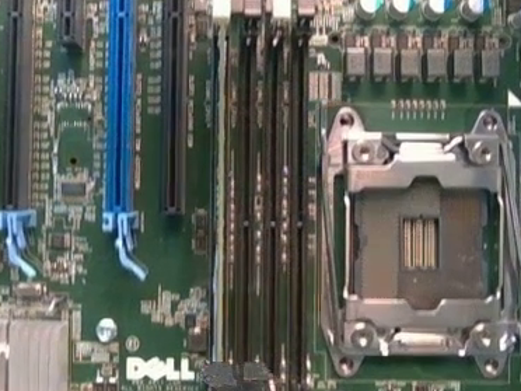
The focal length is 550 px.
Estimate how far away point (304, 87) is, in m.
0.216
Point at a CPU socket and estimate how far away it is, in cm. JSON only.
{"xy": [422, 254], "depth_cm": 21.3}
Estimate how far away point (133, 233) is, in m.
0.216
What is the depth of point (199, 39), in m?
0.219
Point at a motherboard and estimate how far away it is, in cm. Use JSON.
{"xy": [241, 117], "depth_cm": 21.6}
